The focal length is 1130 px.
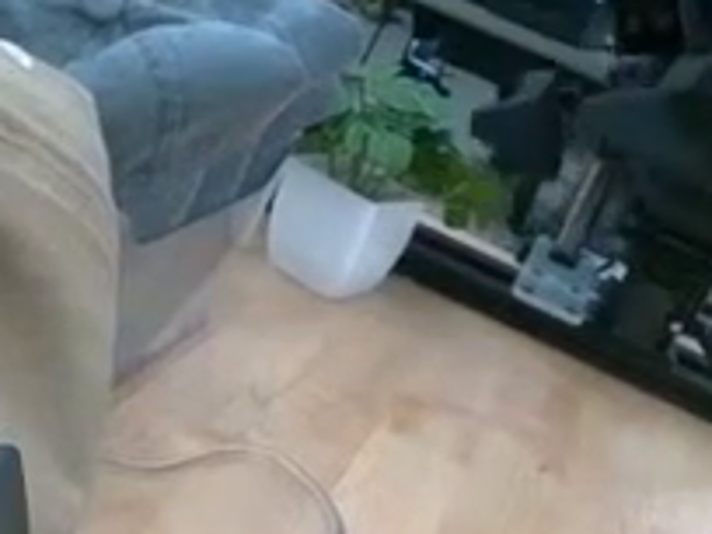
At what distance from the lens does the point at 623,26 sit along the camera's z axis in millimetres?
601

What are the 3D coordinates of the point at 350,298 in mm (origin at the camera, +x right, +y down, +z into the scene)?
(-5, 19, 683)

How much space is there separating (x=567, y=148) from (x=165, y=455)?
11.71 inches

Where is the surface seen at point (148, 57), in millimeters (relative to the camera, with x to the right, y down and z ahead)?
(-73, -73, 393)

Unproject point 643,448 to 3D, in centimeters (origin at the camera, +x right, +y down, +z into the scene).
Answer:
(16.0, 10.2, 64.3)

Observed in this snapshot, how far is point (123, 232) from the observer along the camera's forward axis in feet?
1.290

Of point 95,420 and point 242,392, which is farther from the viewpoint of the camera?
point 242,392

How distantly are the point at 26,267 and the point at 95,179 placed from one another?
0.032 m

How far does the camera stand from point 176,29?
1.353ft

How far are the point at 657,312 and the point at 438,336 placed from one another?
0.555 feet

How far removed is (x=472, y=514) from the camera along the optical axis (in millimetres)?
498

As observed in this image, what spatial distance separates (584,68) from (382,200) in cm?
57.3

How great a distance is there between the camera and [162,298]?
1.581 ft

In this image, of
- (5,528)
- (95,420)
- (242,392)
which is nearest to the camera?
(5,528)

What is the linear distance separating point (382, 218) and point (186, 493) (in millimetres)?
270

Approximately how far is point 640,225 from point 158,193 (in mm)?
432

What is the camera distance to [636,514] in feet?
1.843

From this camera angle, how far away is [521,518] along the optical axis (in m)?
0.512

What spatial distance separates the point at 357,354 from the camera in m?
0.611

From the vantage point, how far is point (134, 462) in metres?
0.430

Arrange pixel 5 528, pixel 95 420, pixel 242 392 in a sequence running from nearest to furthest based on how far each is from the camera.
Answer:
pixel 5 528, pixel 95 420, pixel 242 392
